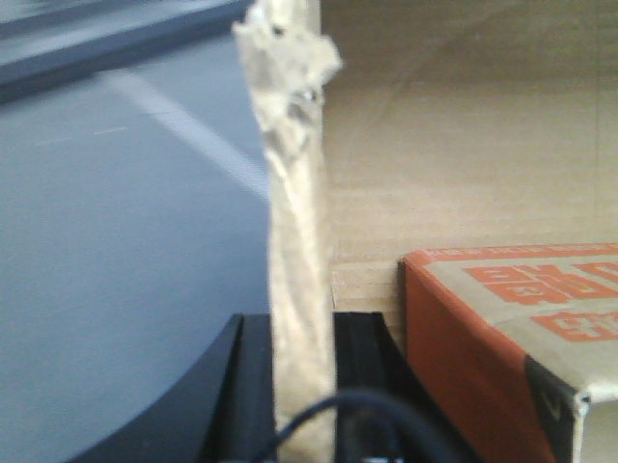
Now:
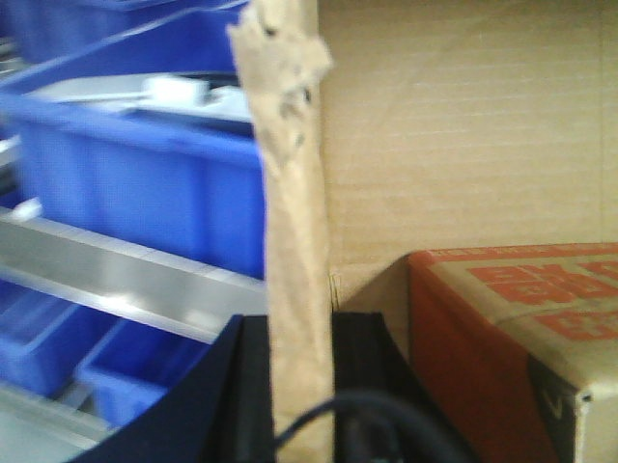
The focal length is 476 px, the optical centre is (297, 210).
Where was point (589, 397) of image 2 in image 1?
[588, 399]
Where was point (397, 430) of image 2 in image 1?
on the gripper
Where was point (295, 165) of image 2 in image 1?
moved
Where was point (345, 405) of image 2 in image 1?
on the gripper
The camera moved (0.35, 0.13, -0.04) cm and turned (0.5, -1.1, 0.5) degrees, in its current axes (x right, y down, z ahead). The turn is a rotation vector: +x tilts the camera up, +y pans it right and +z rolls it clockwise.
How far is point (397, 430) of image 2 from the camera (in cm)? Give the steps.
In image 1: it moves with the camera, so can't triangulate
Depth by eye ≈ 7.3 cm
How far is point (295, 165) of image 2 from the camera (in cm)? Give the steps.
In image 1: it moved, so can't triangulate
Depth by eye ≈ 6.8 cm
